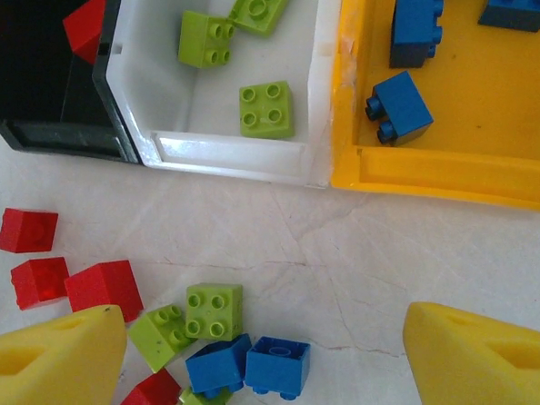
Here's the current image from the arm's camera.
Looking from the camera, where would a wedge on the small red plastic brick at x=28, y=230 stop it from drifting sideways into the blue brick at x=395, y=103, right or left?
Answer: Right.
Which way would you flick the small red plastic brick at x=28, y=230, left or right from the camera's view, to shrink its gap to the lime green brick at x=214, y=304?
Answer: Right.
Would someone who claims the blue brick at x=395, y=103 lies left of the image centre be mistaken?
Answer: Yes.
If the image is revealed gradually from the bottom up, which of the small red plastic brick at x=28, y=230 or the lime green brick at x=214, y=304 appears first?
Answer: The lime green brick.
